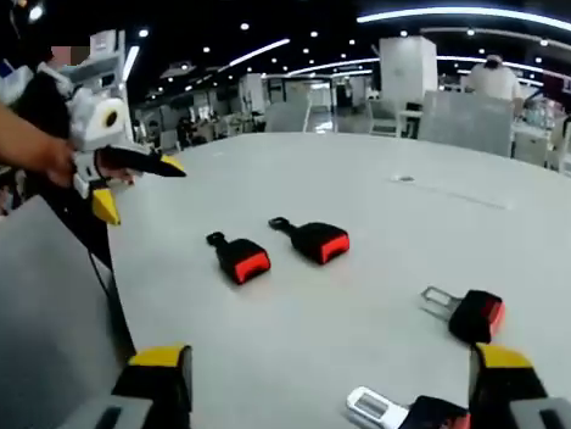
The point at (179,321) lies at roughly 251 millimetres from the camera.
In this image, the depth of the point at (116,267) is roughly 374 millimetres.
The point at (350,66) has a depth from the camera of 5588 millimetres.
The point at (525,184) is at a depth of 481 millimetres.
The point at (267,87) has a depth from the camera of 5876 millimetres.
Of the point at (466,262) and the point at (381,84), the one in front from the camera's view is the point at (466,262).
